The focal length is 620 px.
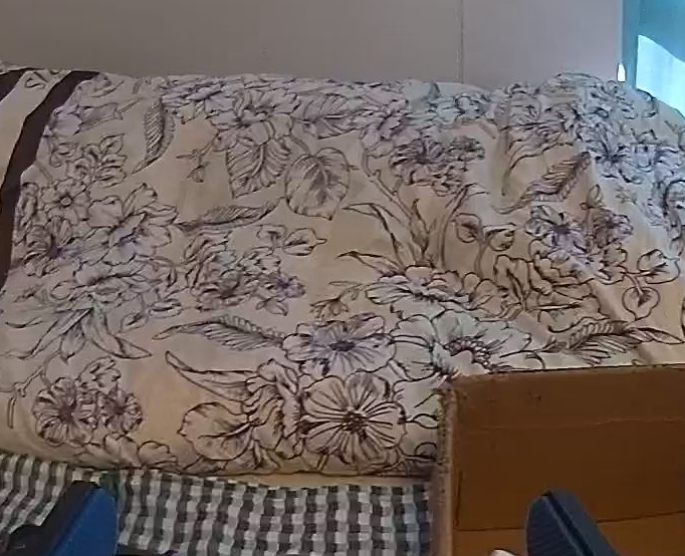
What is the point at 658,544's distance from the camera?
40.3cm

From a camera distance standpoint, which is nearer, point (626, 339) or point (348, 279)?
point (626, 339)

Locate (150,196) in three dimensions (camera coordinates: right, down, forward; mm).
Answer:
(-255, -112, 798)

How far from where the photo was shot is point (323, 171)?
0.749 metres

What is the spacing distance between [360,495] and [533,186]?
1.235 feet

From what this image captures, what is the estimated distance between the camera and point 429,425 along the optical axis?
20.03 inches

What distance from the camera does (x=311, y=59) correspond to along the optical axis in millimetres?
1199

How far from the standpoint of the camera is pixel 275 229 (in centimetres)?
72.6

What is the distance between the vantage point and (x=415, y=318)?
0.579 meters

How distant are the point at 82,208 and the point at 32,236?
81 millimetres

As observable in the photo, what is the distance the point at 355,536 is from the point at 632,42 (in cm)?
115.6

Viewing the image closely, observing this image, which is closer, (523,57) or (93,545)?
(93,545)

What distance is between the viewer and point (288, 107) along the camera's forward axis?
81.5 cm

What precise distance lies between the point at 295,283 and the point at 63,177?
39.5 cm

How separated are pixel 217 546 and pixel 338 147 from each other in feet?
1.623

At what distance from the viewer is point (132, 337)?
1.994 feet

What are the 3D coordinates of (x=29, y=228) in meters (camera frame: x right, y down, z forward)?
(-0.427, -0.074, 0.775)

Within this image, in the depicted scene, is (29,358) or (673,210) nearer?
(29,358)

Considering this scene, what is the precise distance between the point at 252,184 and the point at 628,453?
1.787ft

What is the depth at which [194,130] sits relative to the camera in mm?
832

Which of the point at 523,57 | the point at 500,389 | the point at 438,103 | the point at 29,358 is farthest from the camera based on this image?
the point at 523,57

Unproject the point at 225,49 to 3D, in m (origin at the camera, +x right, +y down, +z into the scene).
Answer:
(-0.237, -0.474, 1.206)

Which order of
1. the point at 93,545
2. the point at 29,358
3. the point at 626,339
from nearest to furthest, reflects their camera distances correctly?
the point at 93,545, the point at 626,339, the point at 29,358
